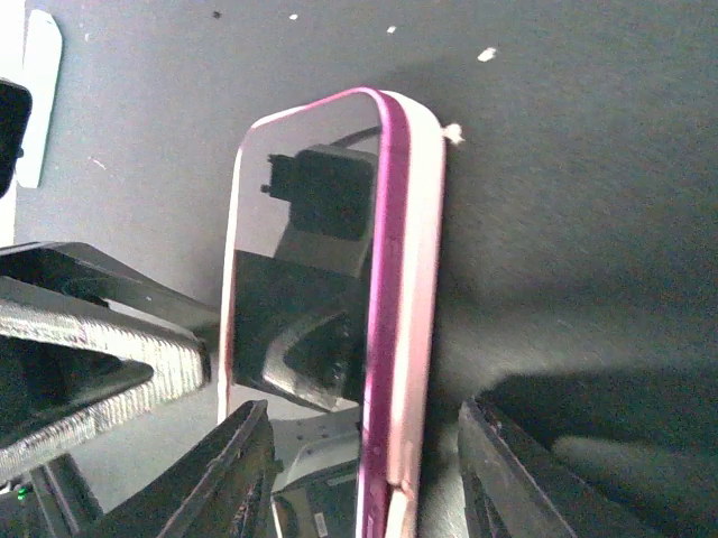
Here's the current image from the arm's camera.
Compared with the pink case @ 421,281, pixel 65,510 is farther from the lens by 23.4 cm.
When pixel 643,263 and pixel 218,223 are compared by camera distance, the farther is pixel 218,223.
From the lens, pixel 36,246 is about 16.3 cm away.
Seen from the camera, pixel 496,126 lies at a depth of 9.5 cm.
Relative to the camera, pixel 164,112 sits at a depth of 21.8 cm.
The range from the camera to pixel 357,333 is 9.9 cm.
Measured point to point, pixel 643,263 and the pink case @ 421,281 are 4.1 cm apart.
